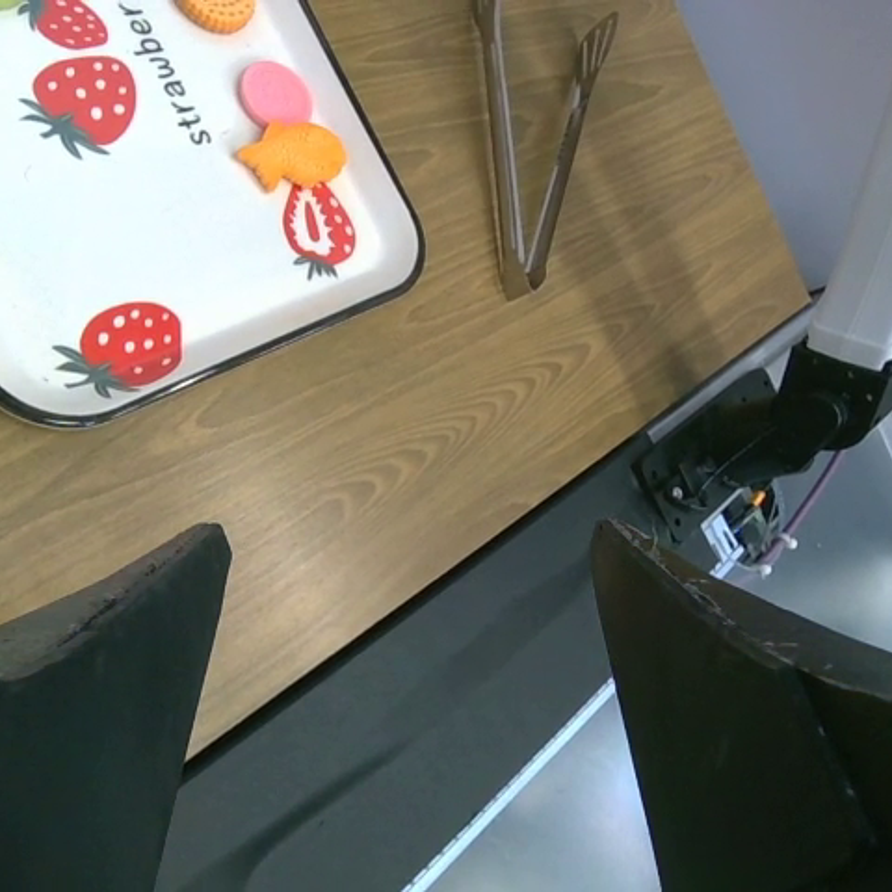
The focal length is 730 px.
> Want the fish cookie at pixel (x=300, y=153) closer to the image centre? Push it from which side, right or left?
left
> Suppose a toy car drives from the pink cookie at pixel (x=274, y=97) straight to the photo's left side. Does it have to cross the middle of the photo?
no
